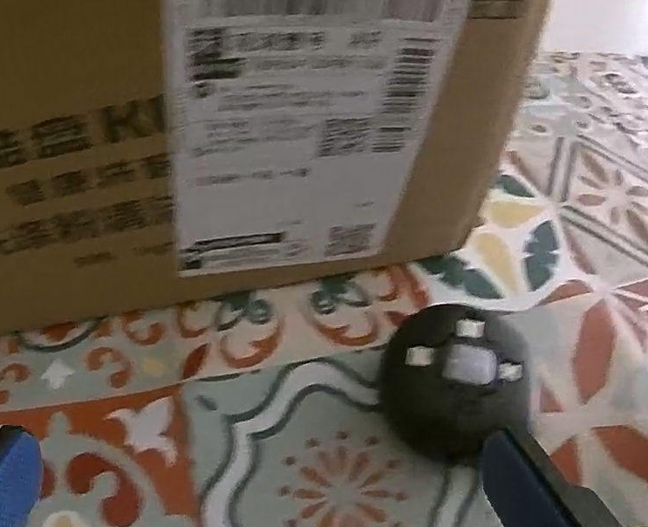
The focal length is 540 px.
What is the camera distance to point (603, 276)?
22.4cm

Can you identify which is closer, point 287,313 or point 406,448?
point 406,448

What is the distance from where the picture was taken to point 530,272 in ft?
0.73

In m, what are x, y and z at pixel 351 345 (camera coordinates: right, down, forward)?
(0.010, 0.030, 0.197)

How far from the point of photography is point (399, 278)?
21.6 centimetres

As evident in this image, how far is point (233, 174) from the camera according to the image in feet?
0.51

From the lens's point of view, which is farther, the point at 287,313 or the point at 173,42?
the point at 287,313

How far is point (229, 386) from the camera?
7.17 inches

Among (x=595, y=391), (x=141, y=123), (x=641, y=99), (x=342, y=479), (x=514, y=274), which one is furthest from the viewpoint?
(x=641, y=99)

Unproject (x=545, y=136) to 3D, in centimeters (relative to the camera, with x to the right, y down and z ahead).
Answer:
(12.8, -7.2, 28.4)

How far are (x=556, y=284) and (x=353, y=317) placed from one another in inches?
3.64

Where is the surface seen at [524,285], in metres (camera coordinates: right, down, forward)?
(0.086, 0.009, 0.218)

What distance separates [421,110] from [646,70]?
0.33m

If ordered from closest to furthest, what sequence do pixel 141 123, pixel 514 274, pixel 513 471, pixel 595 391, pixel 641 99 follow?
pixel 513 471
pixel 141 123
pixel 595 391
pixel 514 274
pixel 641 99

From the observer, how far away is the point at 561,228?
0.787 feet

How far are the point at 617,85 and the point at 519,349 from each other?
0.27 metres

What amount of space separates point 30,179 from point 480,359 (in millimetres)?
146

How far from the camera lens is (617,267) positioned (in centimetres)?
22.7

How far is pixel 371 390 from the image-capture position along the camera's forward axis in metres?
0.18

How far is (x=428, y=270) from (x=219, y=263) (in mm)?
87

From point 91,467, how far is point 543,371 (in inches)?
6.66

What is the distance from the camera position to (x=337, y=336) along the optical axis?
0.20 metres
